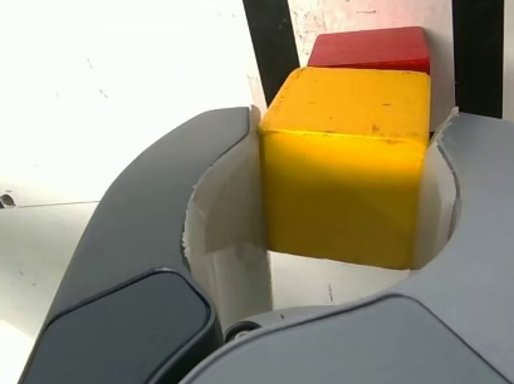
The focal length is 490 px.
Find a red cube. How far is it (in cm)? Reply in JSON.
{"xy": [371, 49], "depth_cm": 17.1}
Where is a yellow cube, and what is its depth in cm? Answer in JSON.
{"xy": [344, 165], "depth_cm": 11.1}
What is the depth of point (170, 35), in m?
0.21
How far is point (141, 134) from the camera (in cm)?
24.1
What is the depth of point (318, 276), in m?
0.27
